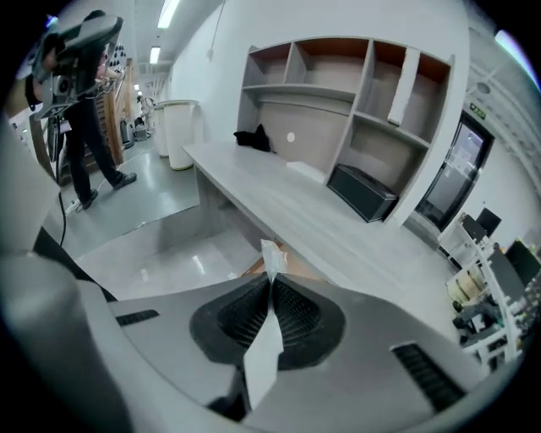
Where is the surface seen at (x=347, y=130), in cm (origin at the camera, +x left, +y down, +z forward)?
(-24.4, -26.8, 34.2)

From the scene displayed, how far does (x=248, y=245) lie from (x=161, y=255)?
0.703m

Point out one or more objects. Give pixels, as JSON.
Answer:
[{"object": "small thin white packet", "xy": [272, 258]}]

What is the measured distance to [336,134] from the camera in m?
0.472

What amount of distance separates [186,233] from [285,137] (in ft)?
3.224

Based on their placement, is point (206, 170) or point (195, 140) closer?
point (206, 170)

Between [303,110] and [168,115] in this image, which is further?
[168,115]

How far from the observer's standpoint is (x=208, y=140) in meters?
1.336

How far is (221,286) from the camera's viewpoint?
7.8 cm

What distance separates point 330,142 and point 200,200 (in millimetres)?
816

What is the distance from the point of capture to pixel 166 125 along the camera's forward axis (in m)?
0.959

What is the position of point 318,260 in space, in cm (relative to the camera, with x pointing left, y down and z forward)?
(-8.2, 8.7, 21.4)

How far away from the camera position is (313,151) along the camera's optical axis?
0.578 meters

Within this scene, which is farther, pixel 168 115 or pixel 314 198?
pixel 168 115

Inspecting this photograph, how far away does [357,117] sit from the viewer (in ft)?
1.032

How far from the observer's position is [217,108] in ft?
3.235

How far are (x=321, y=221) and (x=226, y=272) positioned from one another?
0.776m

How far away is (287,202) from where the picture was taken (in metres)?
0.337
